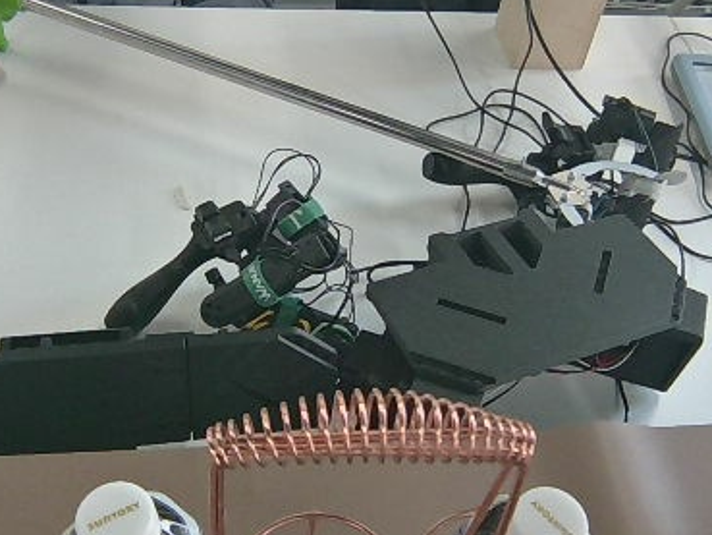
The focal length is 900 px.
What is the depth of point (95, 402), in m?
0.607
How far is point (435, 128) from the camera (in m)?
0.987
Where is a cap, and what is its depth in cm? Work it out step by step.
Position in the image: (118, 518)
Edges: (76, 528), (159, 528)
Span in pixels = 159 − 76 = 83 px
Actual span ≈ 2.9 cm
Distance = focal length × actual span / span in pixels = 900 × 2.9 / 83 = 31.4 cm
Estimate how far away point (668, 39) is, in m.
1.158
